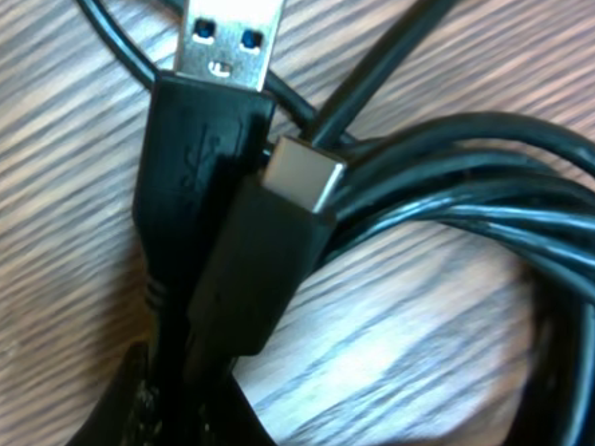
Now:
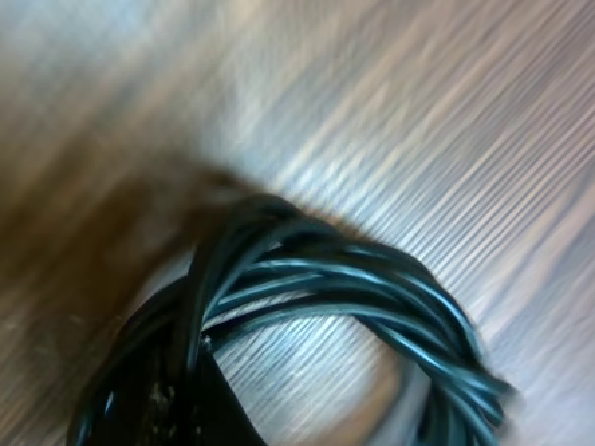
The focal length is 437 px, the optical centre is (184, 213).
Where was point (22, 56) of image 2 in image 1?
out of view
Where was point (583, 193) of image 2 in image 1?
[450, 272]
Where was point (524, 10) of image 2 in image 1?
out of view
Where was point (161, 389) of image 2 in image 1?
on the gripper
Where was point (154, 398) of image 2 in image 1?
on the gripper
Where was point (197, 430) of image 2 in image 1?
on the gripper
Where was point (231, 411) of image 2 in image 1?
on the gripper
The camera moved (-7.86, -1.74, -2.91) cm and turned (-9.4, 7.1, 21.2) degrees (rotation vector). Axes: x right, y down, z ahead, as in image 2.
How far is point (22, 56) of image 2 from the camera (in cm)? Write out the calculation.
Same point in image 1: out of view, so can't triangulate
Depth by eye ≈ 9.7 cm
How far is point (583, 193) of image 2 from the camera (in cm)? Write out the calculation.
Same point in image 1: (450, 272)
Lens distortion: small
With the camera's turn undone = (450, 272) rotated by (9.4, -7.1, -21.2) degrees = (374, 115)
Shift in x = 374 − 583 = -209 px
Pixels from centre = 374 − 184 = 190 px
Depth = (focal length × move right − pixels from centre × move ahead) ÷ shift = (437 × (-7.86) − 190 × (-2.91)) ÷ (-209) = (-3434.82 − (-552.9)) ÷ (-209) = -2881.92 ÷ (-209) = 13.8 cm
